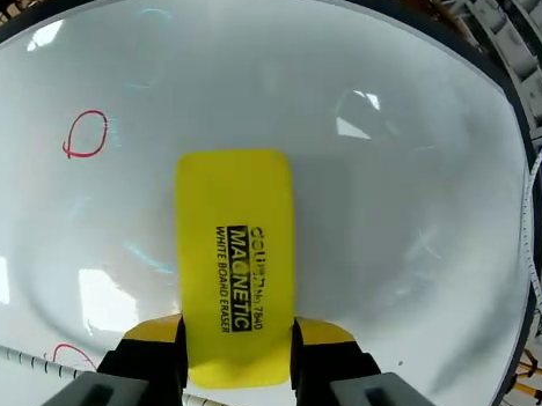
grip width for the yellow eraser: 4 cm
